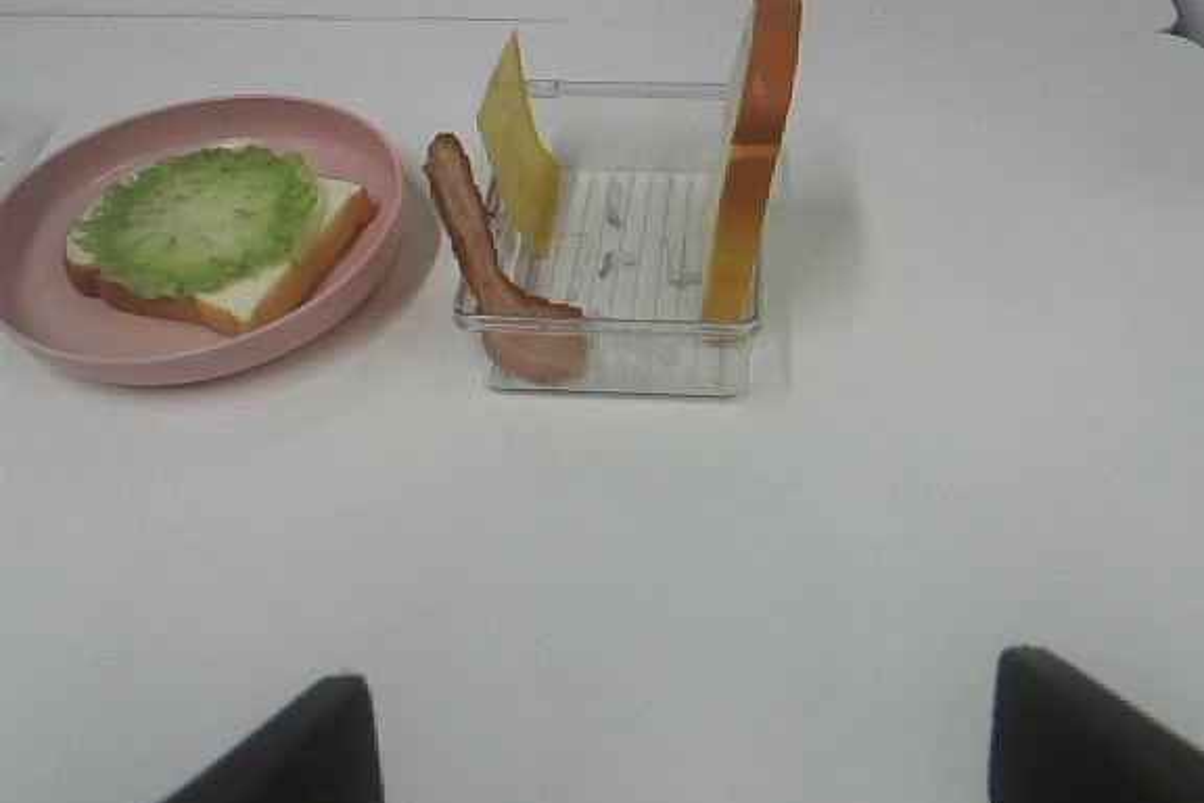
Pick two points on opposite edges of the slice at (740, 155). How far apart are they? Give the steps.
Actual size ≈ 2.2 cm
Opposite edges: (721, 152), (774, 163)
Apparent size = sqrt((774 - 721)^2 + (163 - 152)^2) = 54 px
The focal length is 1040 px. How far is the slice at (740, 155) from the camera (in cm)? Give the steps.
Distance = focal length * actual size / apparent size = 1040 * 2.2 / 54 = 42.4 cm
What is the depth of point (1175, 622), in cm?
39.7
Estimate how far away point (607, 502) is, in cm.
43.9
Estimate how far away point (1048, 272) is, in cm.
52.6
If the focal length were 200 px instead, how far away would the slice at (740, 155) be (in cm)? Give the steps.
Distance = focal length * actual size / apparent size = 200 * 2.2 / 54 = 8.1 cm
